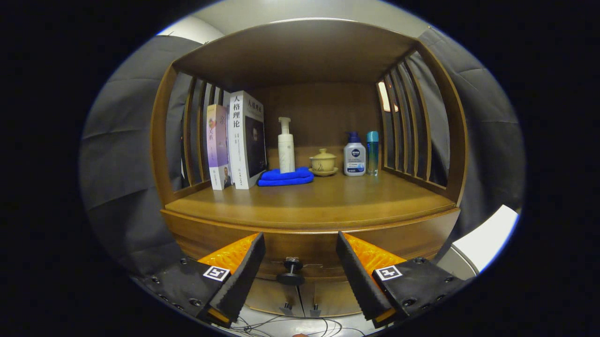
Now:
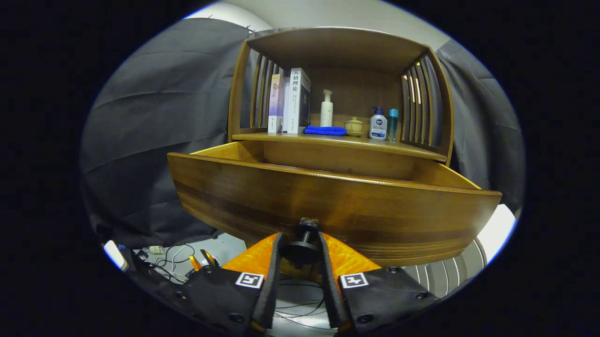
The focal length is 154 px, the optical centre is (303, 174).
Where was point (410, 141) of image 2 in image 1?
[397, 170]
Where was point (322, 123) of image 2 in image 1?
[282, 166]
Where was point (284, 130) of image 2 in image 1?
[233, 182]
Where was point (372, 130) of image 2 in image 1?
[347, 165]
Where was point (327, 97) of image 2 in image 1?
[285, 127]
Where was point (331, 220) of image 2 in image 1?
moved
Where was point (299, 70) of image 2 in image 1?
[240, 94]
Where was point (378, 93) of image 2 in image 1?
[349, 112]
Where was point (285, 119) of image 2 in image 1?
[231, 168]
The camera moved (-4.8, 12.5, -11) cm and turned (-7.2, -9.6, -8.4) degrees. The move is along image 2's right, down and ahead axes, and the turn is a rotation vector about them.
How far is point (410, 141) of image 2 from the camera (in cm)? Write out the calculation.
Match in image 1: (397, 170)
Lens distortion: too large to triangulate
Depth ≈ 43.8 cm
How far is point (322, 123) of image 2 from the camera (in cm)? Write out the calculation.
Match in image 1: (282, 166)
Lens distortion: too large to triangulate
Depth ≈ 51.5 cm
